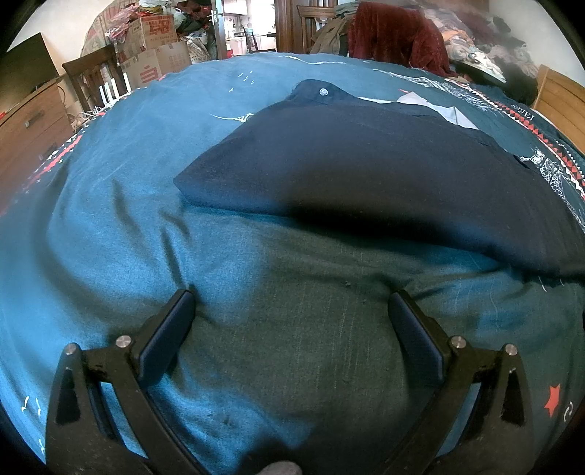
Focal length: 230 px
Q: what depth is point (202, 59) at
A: Point (202, 59) sits 135.0 centimeters from the camera.
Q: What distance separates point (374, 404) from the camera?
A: The distance between the camera and point (374, 404) comes out to 6.8 centimeters.
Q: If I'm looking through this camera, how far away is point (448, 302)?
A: Along the camera's viewing axis, point (448, 302) is 9.2 centimeters out.
